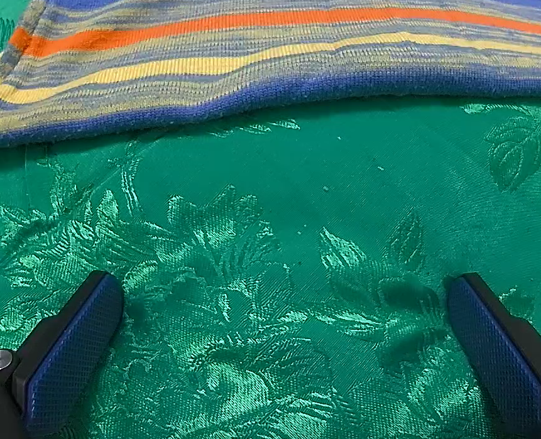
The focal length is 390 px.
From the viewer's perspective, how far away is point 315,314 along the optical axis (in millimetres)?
100

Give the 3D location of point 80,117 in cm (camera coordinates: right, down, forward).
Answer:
(-6.4, -3.2, 11.5)

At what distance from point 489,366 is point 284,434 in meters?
0.05

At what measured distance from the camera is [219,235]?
0.348 feet

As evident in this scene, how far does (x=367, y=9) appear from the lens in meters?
0.14

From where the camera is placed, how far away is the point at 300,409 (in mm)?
92

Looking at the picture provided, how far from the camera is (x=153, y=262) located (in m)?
0.10

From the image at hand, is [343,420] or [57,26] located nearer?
[343,420]

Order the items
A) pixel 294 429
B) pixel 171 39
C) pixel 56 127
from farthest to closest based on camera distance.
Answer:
pixel 171 39 > pixel 56 127 > pixel 294 429

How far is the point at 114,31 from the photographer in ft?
0.46

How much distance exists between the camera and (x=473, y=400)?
89mm

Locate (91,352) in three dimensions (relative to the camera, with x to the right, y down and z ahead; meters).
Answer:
(-0.045, 0.035, 0.088)

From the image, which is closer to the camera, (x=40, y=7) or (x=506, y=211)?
(x=506, y=211)

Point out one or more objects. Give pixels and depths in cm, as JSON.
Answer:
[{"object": "striped knit sweater", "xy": [327, 1], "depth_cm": 14.5}, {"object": "green brocade bedspread", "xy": [289, 227], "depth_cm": 10.6}]

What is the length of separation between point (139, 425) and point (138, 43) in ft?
0.44

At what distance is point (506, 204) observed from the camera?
0.349 feet

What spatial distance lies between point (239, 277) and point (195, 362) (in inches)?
1.03
